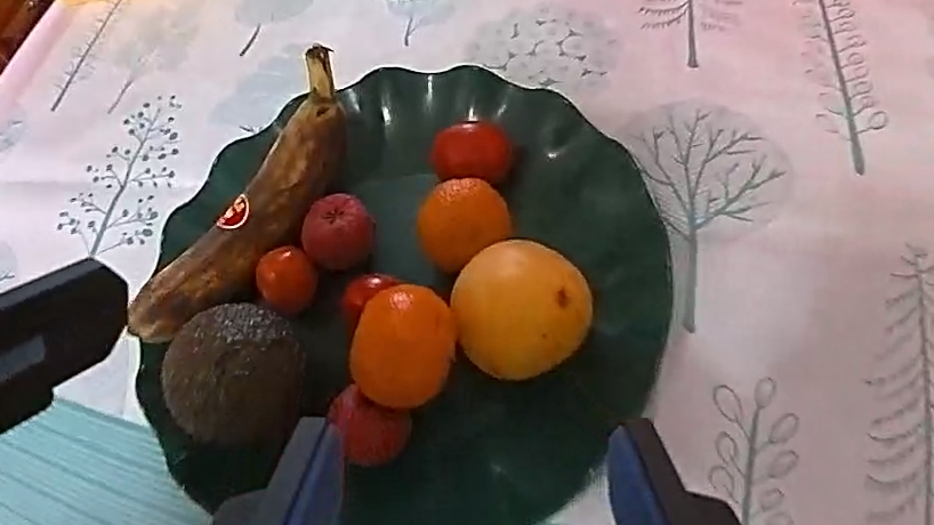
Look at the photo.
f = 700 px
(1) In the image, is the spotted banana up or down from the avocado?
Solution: up
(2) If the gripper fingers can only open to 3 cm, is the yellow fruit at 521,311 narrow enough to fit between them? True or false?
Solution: false
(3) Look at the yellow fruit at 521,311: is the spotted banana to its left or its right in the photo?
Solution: left
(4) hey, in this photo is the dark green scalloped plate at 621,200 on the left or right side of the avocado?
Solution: right
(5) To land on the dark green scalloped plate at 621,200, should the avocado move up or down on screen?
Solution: up
